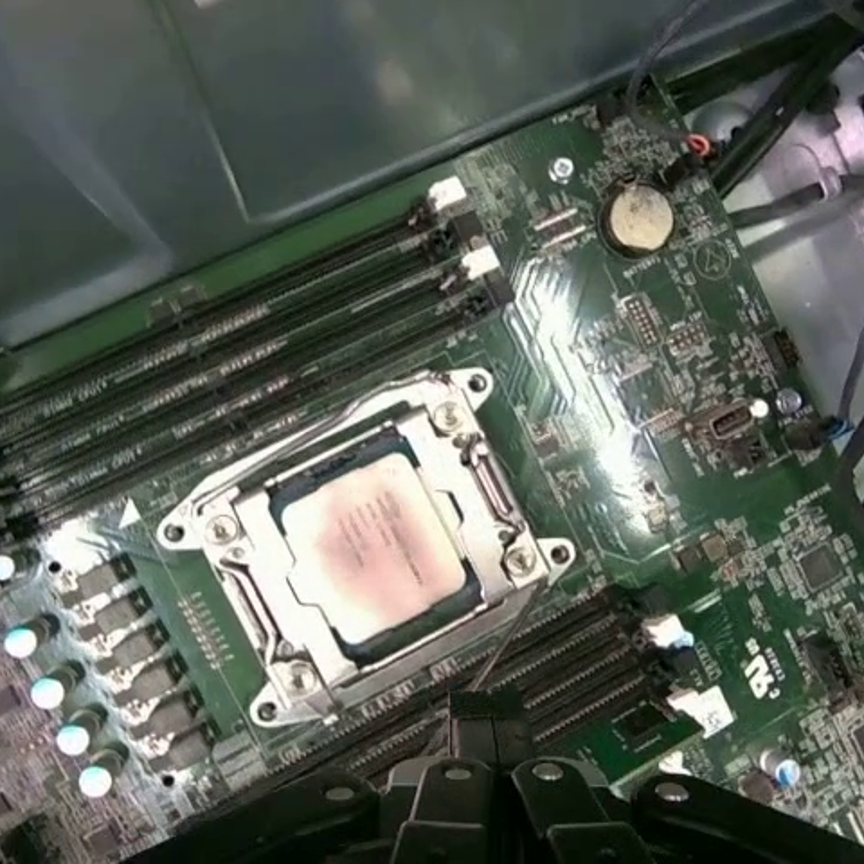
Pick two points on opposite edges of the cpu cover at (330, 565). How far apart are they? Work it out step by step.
True size: about 8.3 cm
Endpoints: (236, 615), (503, 477)
Apparent size = sqrt((503 - 236)^2 + (615 - 477)^2) = 301 px
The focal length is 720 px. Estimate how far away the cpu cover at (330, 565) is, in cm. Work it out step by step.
Depth = focal length * true size / apparent size = 720 * 8.3 / 301 = 19.9 cm
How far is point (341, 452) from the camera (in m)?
0.198
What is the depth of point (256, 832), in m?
0.093
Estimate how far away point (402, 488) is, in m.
0.197
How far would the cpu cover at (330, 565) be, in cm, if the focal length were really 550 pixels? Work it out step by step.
Depth = focal length * true size / apparent size = 550 * 8.3 / 301 = 15.2 cm
